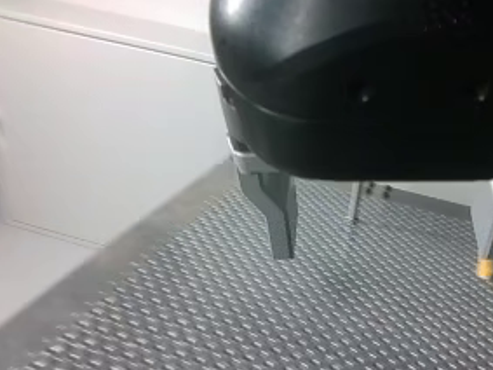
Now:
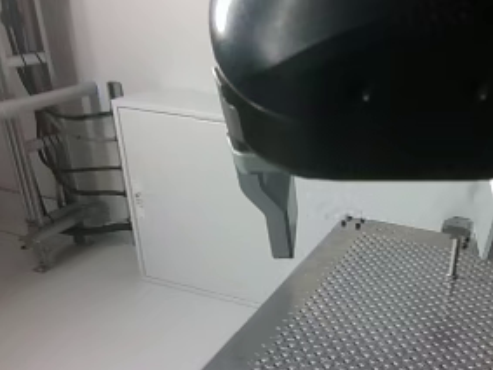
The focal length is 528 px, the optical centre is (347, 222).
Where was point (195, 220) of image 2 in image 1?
[69, 157]
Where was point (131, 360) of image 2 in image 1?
out of view
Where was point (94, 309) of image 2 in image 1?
out of view
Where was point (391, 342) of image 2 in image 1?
[275, 286]
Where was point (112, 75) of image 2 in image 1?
out of view
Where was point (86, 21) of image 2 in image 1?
out of view
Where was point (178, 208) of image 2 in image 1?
[48, 142]
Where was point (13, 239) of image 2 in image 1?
out of view
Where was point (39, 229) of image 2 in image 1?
out of view
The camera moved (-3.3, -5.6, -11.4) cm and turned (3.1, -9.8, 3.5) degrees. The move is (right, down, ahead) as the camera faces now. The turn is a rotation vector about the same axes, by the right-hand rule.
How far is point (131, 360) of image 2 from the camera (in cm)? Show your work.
Match in image 1: out of view, so can't triangulate
Depth ~ 168.9 cm
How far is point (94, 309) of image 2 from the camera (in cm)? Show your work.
Match in image 1: out of view, so can't triangulate
Depth ~ 192.6 cm
